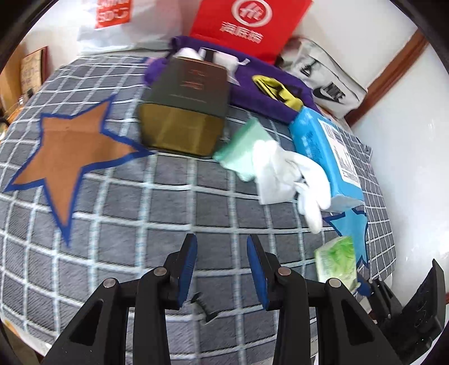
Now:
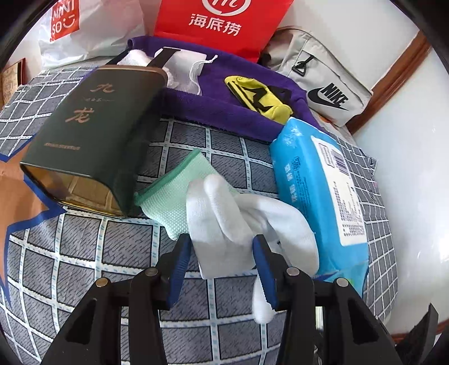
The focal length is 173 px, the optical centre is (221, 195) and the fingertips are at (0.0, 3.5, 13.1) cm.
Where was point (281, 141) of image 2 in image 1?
[297, 122]
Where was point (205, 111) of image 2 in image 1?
[251, 99]
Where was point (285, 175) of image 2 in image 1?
[302, 143]
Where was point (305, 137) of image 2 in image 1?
[314, 119]
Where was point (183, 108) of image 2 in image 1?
[234, 96]
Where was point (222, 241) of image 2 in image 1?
[274, 181]
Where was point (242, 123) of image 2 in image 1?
[272, 109]
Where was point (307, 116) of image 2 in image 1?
[313, 107]
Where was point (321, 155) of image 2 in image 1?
[325, 131]
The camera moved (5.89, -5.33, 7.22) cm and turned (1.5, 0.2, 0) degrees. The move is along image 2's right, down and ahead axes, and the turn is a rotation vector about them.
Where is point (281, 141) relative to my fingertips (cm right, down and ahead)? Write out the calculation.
Match in image 1: (297, 122)
Lens distortion: too large to triangulate
Depth by eye ≈ 18.0 cm
Right of the camera ≈ 6.7 cm
Down from the camera ≈ -6.1 cm
From the fingertips = (right, down, depth) − fingertips = (6.7, -6.1, 18.0) − (0.0, 3.5, 13.1) = (6.7, -9.6, 4.9) cm
Between the fingers? no
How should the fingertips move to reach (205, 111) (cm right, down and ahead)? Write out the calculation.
Match in image 1: (251, 99)
Lens distortion: too large to triangulate
Depth by eye ≈ 16.6 cm
Right of the camera ≈ -1.7 cm
Down from the camera ≈ -8.8 cm
From the fingertips = (right, down, depth) − fingertips = (-1.7, -8.8, 16.6) − (0.0, 3.5, 13.1) = (-1.7, -12.3, 3.5) cm
Between the fingers? no
